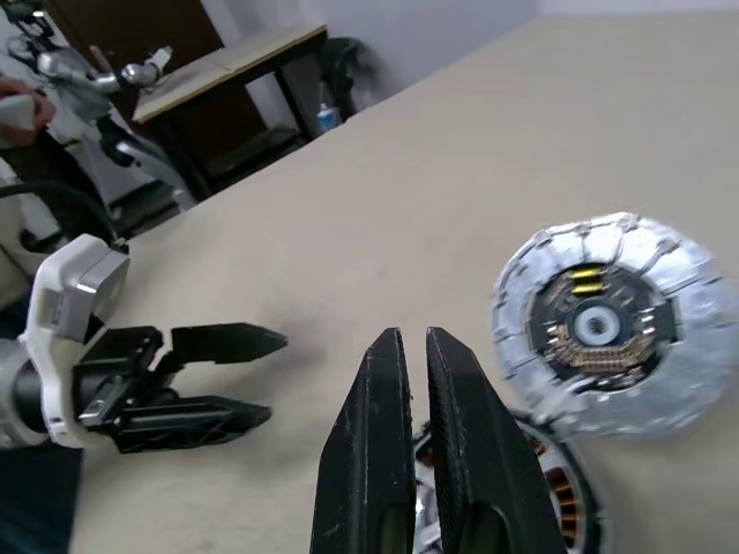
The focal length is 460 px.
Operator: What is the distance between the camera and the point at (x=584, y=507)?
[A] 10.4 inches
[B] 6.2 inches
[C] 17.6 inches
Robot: B
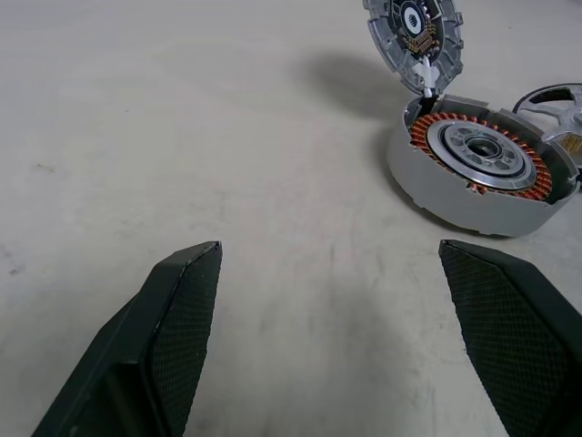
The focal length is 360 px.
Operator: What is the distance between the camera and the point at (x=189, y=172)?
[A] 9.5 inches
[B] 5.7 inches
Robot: B
